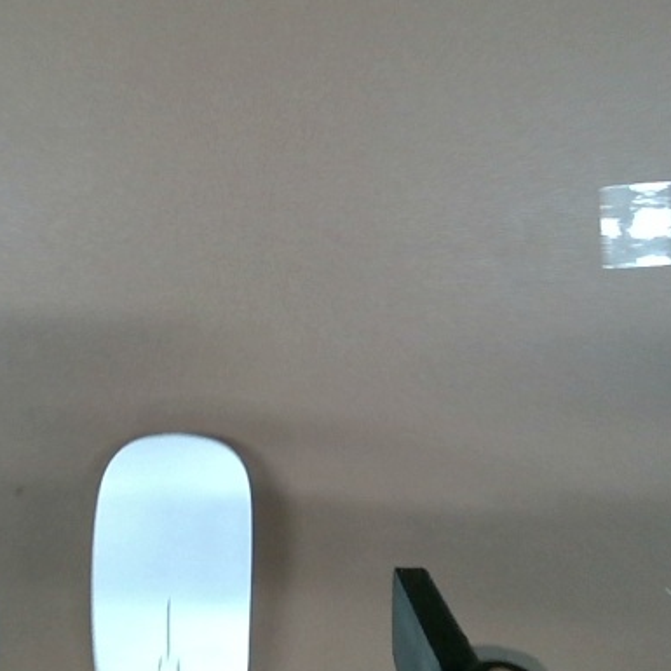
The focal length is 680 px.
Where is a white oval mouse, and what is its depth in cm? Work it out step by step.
Location: (173, 516)
Edges: (93, 580), (250, 585)
Span in pixels = √((250 − 93)² + (585 − 580)²) = 157 px
Real span ≈ 5.7 cm
Distance from the camera = focal length × real span ÷ span in pixels = 680 × 5.7 ÷ 157 = 24.7 cm
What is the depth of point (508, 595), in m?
0.249
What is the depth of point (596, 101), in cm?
23.4
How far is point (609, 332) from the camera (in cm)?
23.9
